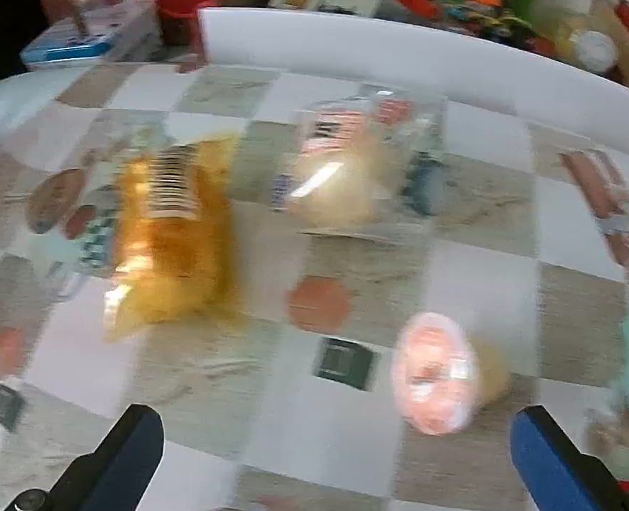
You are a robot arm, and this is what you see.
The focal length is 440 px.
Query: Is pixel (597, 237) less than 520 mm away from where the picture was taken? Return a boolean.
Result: true
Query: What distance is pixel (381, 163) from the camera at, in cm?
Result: 19.3
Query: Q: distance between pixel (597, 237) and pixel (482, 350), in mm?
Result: 132
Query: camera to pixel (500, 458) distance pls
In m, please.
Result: 0.161
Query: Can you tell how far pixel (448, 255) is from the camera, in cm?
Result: 21.9
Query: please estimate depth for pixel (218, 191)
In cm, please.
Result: 21.0
